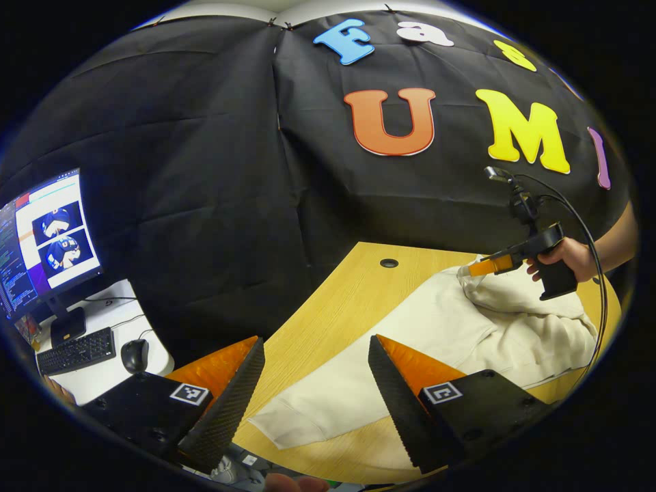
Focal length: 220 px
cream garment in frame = Yes.
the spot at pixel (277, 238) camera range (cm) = 76
